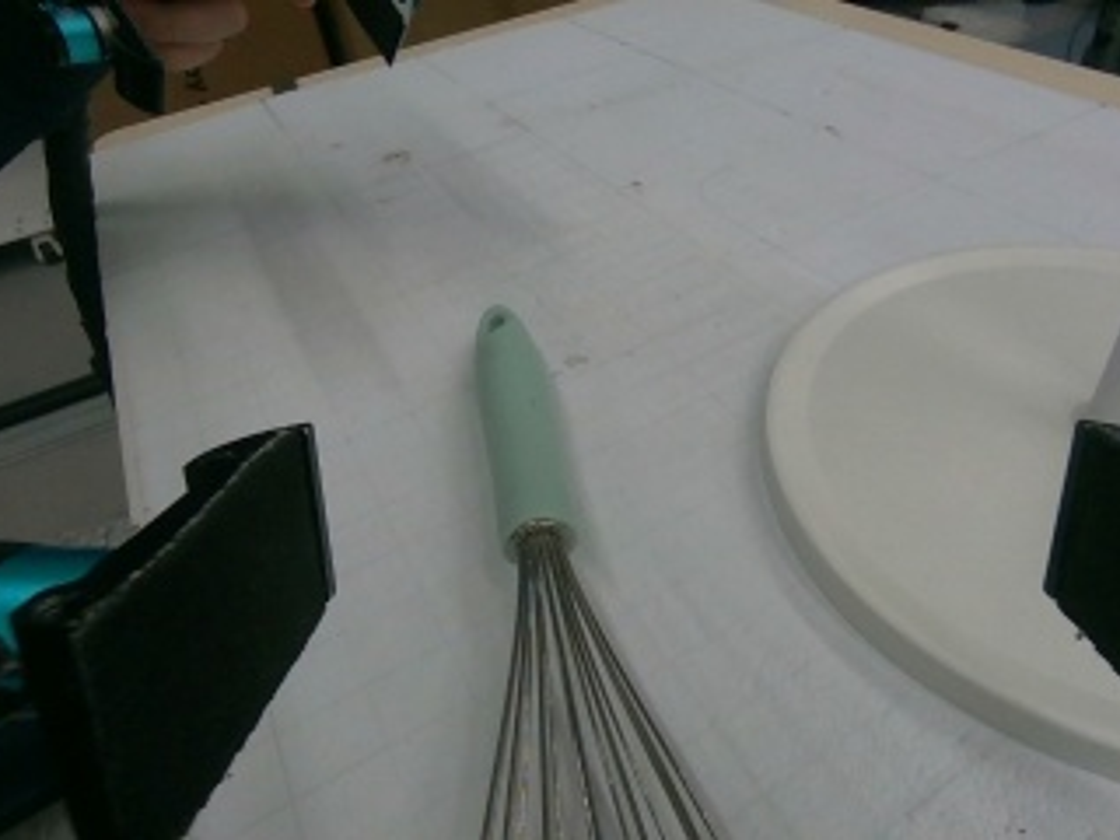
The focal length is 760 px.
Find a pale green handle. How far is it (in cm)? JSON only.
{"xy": [516, 390], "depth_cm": 24.9}
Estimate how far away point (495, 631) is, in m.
0.210
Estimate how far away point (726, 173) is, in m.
0.397
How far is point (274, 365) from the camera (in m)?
0.314
